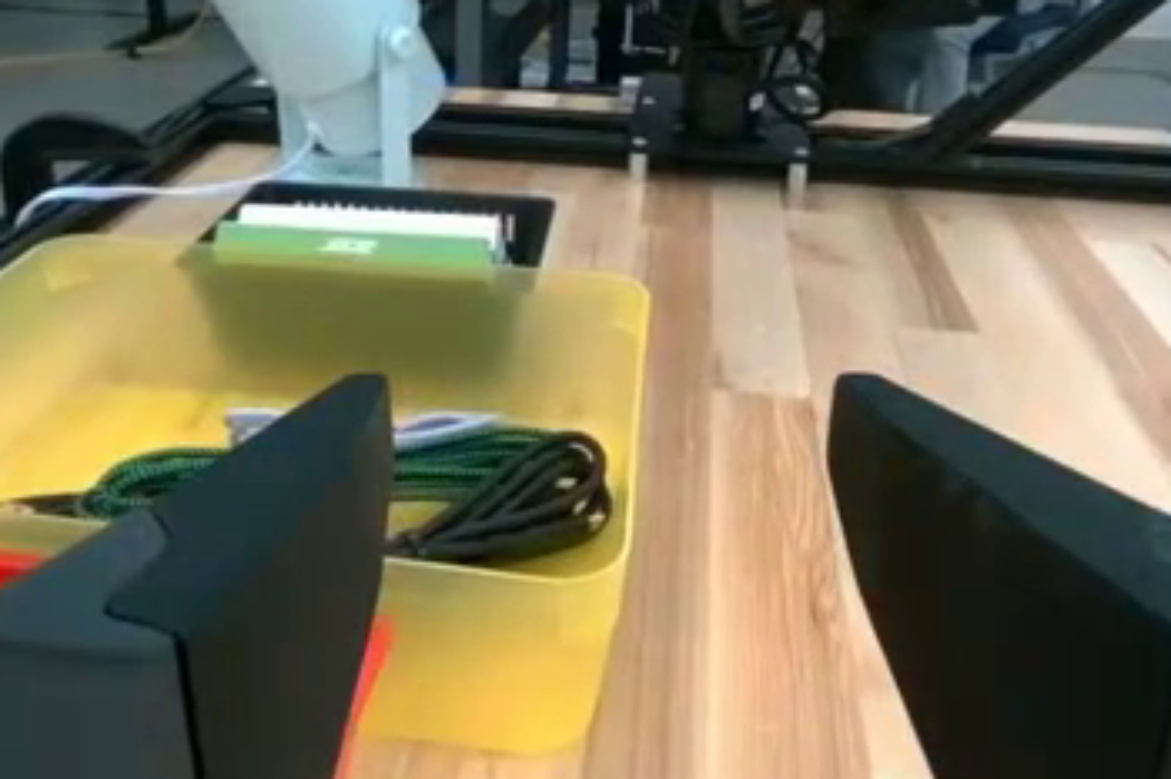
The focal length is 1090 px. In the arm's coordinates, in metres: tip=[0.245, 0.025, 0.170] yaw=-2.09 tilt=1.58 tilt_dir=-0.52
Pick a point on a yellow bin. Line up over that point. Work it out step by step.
Yellow bin: pixel (85, 366)
Spot straight below the gripper: below the picture
Offset right in the picture ≈ -0.194 m
Offset up in the picture ≈ 0.322 m
Picture right, in the arm's axes = (cos(yaw), sin(yaw)) = (cos(-2.09), sin(-2.09)) = (-0.496, -0.868)
Picture up, in the arm's axes = (-sin(yaw), cos(yaw)) = (0.868, -0.496)
Move = offset right × picture right + offset up × picture up = -0.194 × (-0.496, -0.868) + 0.322 × (0.868, -0.496) = (0.376, 0.009) m
Target = tip + move = (0.245, 0.025) + (0.376, 0.009) = (0.621, 0.034) m
Distance to move = √(0.376² + 0.009²) = 0.376 m
Lined up to begin with (within 0.02 m)? 0.376 ≥ 0.02, so no
